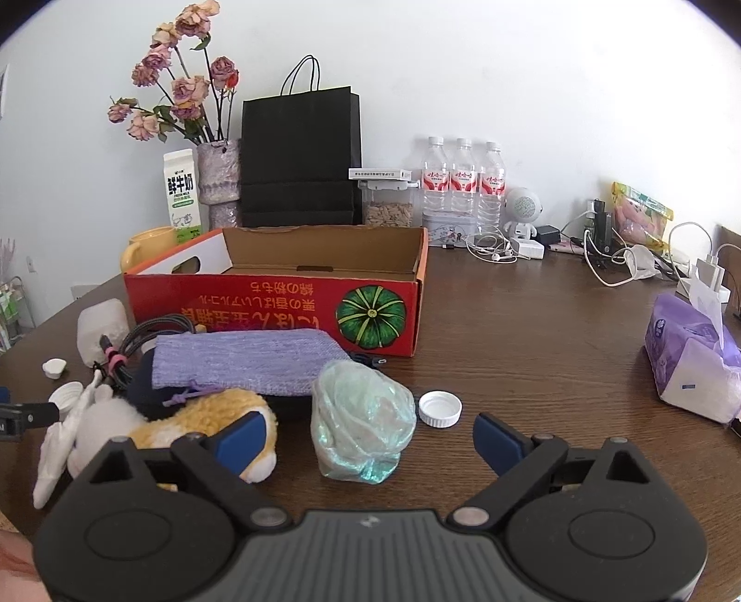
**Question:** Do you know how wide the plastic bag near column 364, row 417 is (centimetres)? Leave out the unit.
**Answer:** 5.3

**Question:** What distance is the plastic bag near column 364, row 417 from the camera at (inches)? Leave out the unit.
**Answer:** 6.5

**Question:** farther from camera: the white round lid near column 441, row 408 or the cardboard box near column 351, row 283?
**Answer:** cardboard box

